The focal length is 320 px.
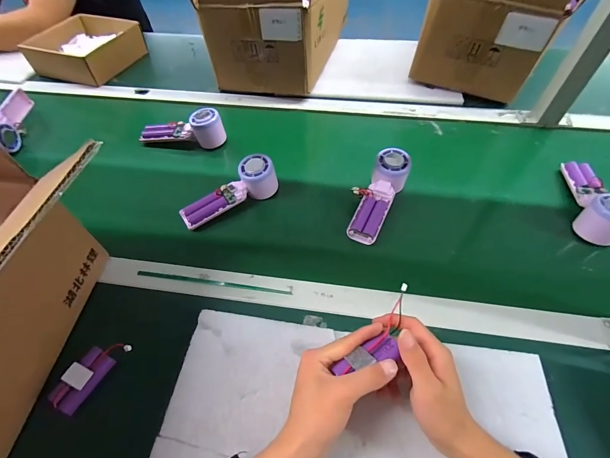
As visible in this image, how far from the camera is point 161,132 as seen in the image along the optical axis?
0.615 metres

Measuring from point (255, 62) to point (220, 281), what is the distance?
1.558ft

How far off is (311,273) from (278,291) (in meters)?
0.179

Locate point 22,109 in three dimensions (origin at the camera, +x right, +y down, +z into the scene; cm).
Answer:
(-60.4, -25.6, 67.3)

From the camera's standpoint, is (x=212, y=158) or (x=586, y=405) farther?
(x=212, y=158)

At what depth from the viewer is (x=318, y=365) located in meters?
0.306

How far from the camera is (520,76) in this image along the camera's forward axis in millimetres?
636

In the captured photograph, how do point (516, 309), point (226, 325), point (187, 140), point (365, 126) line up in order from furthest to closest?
point (365, 126)
point (187, 140)
point (516, 309)
point (226, 325)

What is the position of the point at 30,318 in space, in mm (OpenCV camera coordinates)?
(-296, 97, 336)

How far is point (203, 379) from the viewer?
357 millimetres

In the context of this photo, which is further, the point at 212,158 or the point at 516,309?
the point at 212,158

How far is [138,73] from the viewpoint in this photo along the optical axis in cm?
80.3

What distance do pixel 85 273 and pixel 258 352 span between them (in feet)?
0.828

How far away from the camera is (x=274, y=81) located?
693 mm

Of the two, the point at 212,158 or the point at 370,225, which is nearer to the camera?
the point at 370,225

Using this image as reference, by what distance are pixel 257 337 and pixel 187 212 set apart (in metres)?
0.233

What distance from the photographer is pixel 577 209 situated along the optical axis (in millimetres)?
514

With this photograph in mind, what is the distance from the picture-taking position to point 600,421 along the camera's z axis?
0.347 meters

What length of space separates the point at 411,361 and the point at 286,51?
0.595 metres

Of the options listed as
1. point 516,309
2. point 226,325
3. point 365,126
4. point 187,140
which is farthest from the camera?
point 365,126

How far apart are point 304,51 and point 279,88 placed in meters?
0.097

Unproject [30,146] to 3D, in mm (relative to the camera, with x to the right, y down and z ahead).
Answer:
(-570, -170, 654)

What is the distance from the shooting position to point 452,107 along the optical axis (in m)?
0.686
